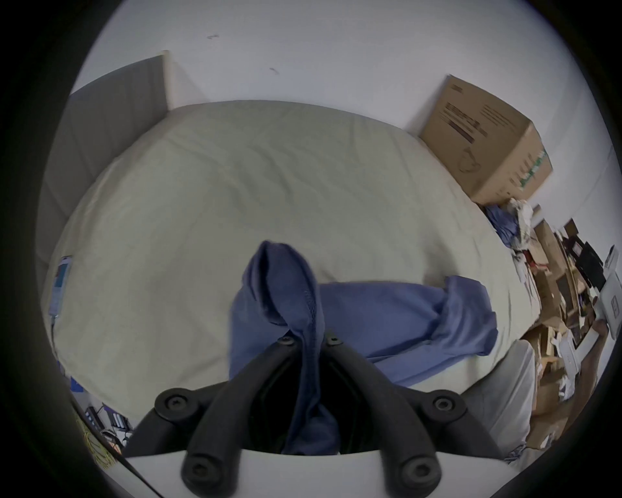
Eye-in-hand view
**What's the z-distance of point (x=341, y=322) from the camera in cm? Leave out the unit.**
22.3

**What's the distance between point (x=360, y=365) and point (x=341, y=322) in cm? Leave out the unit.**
16.2

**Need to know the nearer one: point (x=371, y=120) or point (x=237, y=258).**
point (x=237, y=258)

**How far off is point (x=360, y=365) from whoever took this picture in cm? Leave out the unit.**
6.8

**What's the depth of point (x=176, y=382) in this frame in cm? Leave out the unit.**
15.5

